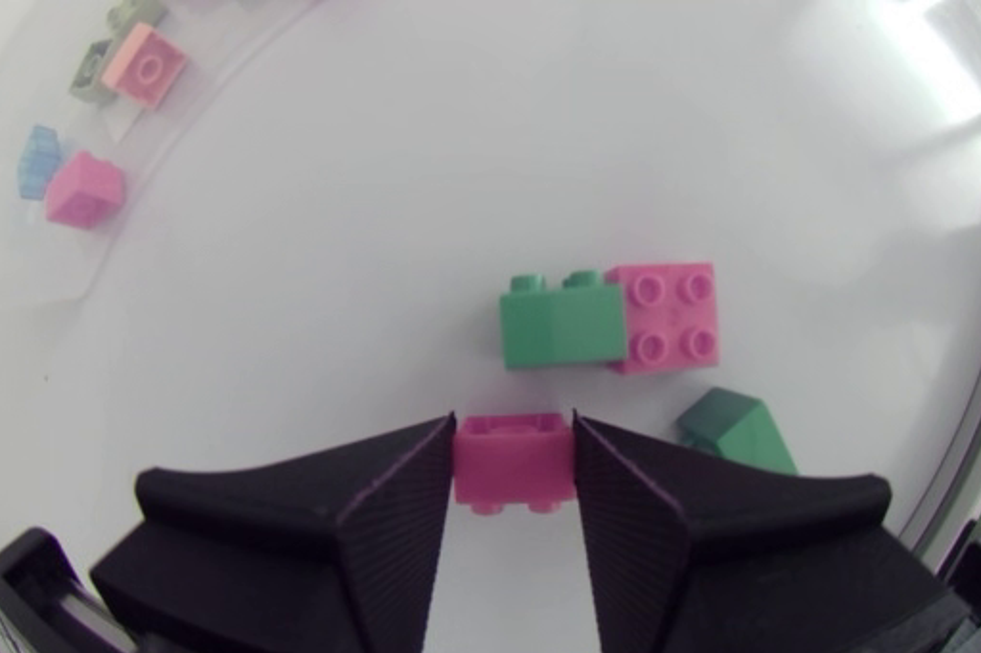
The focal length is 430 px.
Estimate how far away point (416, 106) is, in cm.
13.9
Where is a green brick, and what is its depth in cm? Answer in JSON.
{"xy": [562, 324], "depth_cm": 10.7}
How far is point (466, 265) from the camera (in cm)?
13.8
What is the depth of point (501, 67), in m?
0.140
